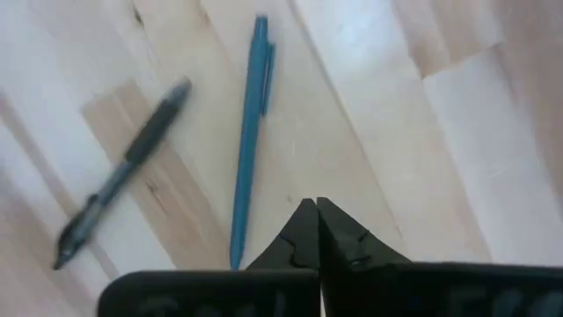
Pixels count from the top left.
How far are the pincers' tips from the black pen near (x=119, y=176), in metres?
The black pen near (x=119, y=176) sits 0.120 m from the gripper's fingertips.
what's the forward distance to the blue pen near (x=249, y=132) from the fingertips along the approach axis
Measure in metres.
Counting only the direction the gripper points, the blue pen near (x=249, y=132) is ahead of the jaw tips by 0.056 m.
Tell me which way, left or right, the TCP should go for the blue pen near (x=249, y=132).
Relative to the end effector, the blue pen near (x=249, y=132) falls on the left.
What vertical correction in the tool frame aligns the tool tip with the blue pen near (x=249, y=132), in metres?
On the wrist cam picture, the blue pen near (x=249, y=132) is away from where the fingers aim, vertically, by 0.015 m up.
